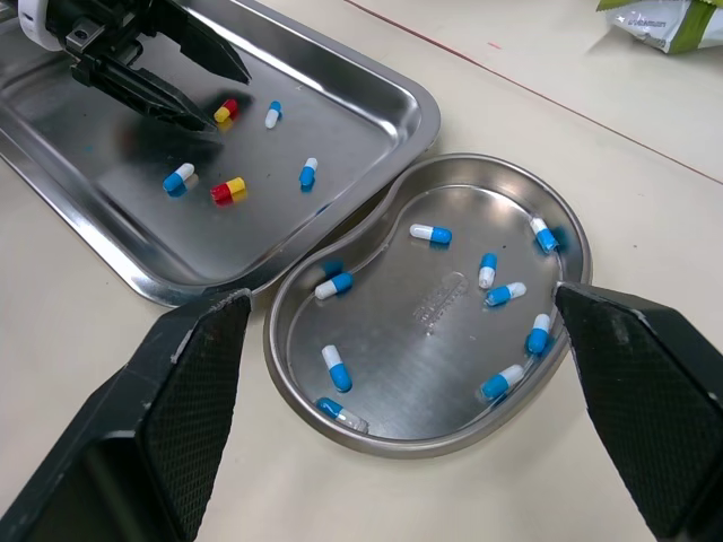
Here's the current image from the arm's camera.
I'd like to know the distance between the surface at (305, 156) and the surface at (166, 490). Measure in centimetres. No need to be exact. 24
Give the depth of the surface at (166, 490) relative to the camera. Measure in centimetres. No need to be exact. 6
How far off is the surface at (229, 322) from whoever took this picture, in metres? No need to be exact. 0.09
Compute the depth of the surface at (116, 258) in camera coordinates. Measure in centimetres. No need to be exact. 21
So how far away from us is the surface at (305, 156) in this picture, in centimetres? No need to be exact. 28
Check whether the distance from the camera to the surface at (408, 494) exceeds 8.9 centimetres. Yes.
